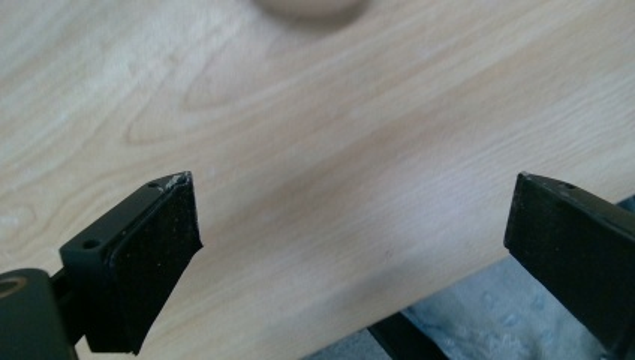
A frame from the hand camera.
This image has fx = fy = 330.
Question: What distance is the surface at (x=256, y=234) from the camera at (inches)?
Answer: ~5.5 in

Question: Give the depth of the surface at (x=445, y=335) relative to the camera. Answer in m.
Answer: ~0.203 m

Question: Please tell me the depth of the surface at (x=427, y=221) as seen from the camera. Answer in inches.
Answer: ~5.4 in

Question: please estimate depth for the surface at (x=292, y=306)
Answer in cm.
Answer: ~14.8 cm

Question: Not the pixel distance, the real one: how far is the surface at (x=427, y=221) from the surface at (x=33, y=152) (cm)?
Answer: ~16.5 cm

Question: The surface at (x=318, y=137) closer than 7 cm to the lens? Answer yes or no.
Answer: No

